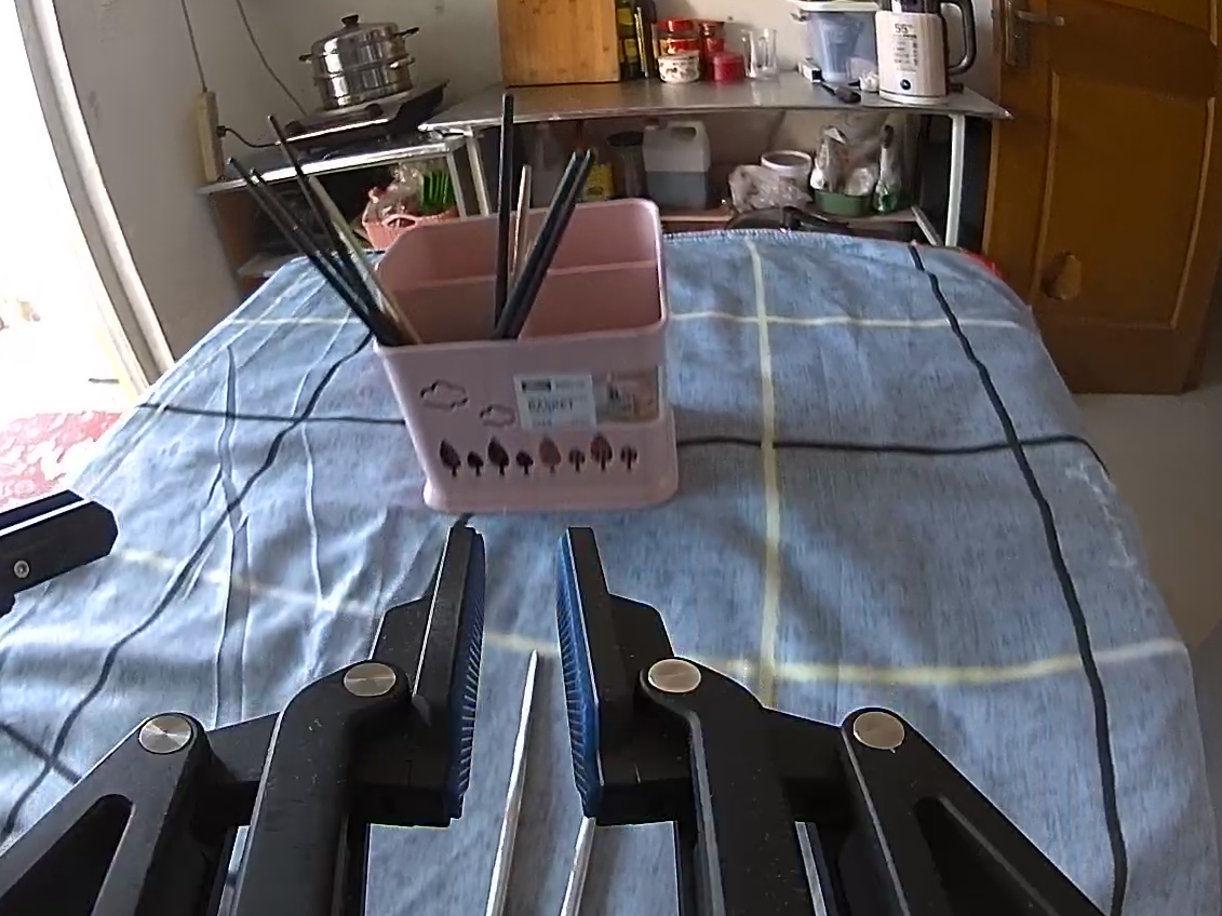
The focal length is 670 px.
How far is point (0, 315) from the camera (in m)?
3.218
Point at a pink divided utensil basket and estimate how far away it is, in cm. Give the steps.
Position in the image: (558, 415)
Opposite edges: (386, 369), (664, 352)
Size in the image = √((664 − 386)² + (369 − 352)²) = 279 px
True size ≈ 13.8 cm
Depth = focal length × true size / size in the image = 670 × 13.8 / 279 = 33.1 cm
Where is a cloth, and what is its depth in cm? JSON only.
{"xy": [894, 523], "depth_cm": 29.8}
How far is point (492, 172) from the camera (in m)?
1.428
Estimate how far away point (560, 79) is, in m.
1.539
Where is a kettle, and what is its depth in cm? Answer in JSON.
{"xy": [917, 69], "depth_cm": 96.0}
